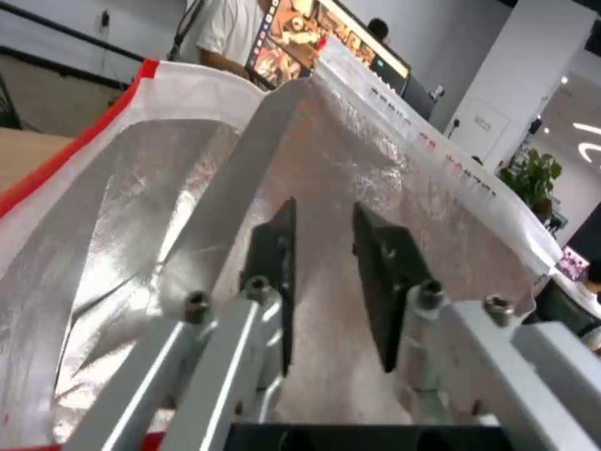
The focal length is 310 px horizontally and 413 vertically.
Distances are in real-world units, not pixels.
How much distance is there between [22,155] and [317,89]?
1.595ft

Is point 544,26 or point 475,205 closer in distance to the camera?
point 475,205

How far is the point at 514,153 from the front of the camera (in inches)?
181.20

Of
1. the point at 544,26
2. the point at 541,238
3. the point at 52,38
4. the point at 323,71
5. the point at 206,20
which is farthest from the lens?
the point at 544,26

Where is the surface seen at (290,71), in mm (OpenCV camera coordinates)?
(-37, -474, 1229)

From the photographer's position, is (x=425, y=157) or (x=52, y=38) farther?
(x=52, y=38)

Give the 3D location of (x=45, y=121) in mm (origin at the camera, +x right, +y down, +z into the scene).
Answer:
(-1596, -500, 1887)

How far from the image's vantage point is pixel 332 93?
279mm

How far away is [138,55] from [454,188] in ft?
9.80

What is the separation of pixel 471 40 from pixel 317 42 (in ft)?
16.36

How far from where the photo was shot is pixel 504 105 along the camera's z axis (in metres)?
4.64

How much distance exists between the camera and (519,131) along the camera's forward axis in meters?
4.51

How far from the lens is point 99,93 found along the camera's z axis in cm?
244.8

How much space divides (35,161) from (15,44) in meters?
2.40

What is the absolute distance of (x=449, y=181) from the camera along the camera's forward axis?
10.61 inches

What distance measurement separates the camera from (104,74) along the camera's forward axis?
2.51 meters

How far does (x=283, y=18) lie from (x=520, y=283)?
1199mm

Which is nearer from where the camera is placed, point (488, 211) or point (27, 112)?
point (488, 211)

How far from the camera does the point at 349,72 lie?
10.87 inches

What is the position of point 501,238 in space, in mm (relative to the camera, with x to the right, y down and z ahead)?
(161, 7, 242)

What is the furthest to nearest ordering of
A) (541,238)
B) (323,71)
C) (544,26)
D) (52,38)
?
(544,26) → (52,38) → (323,71) → (541,238)

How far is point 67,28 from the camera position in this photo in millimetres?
2205

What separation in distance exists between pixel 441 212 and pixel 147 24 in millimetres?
2993
